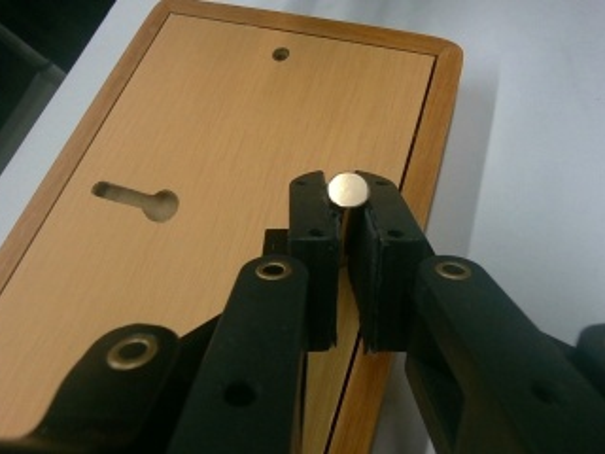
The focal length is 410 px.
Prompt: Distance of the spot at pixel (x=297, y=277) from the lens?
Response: 7.4 cm

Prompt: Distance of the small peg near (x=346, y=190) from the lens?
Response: 9.8 cm

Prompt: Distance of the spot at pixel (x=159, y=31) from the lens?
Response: 17.0 cm

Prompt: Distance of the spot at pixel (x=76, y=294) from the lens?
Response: 13.4 cm

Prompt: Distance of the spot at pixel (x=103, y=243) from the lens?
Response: 14.0 cm

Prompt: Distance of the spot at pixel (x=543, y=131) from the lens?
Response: 13.6 cm

